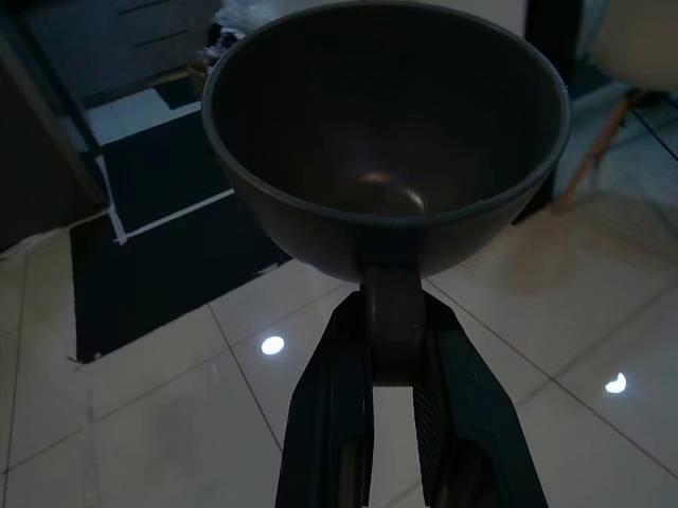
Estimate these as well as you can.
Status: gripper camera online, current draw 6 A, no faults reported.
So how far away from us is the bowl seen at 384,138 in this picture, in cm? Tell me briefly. Roughly 16.0 cm from the viewpoint.
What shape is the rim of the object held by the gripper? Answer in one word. Round
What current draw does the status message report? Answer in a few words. 6 A
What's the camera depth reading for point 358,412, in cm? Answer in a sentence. It's roughly 6.8 cm from the lens.
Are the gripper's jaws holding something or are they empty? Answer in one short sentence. The jaws are holding a dark bowl.
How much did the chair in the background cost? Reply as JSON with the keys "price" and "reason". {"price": null, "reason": "The photo can't show what the chair cost."}
